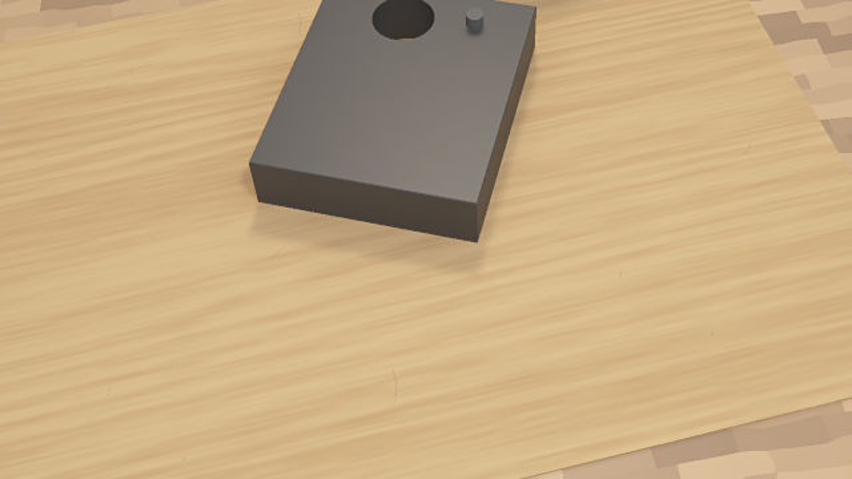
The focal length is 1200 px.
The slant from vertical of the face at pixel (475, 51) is 90°.
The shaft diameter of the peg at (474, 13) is 1 cm.
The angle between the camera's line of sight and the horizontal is 53°.
